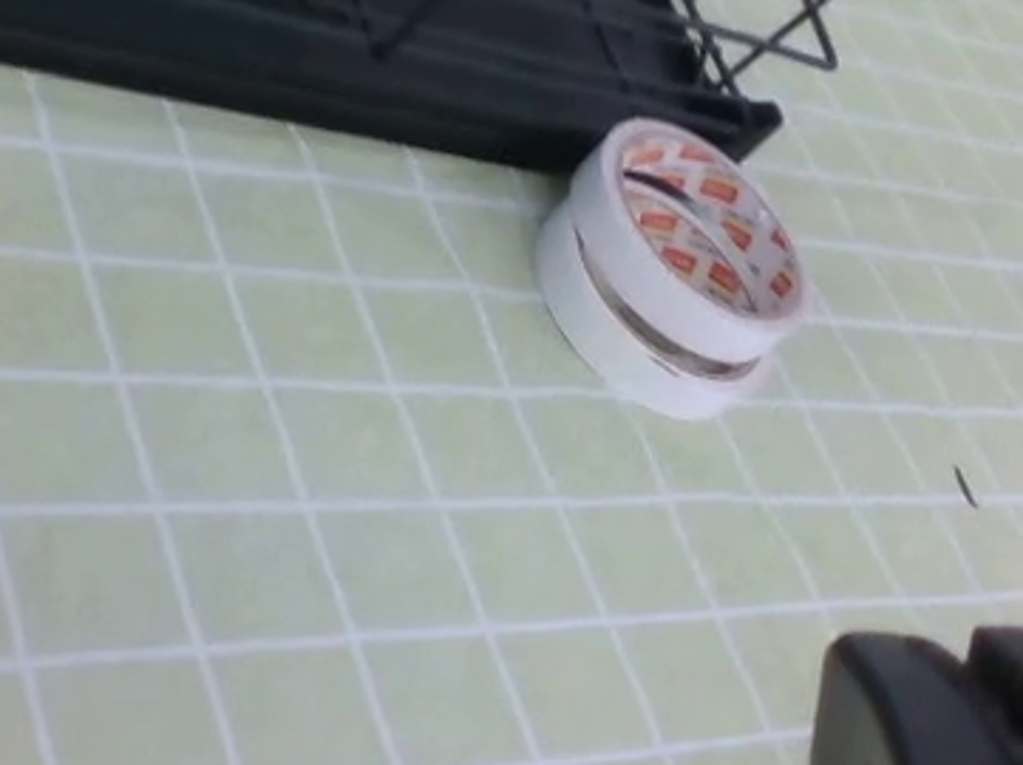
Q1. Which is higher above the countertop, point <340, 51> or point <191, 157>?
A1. point <340, 51>

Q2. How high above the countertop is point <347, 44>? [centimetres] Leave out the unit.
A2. 2.6

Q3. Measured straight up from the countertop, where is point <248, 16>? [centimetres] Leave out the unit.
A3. 3.1

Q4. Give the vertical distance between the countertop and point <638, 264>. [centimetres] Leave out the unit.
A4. 3.1

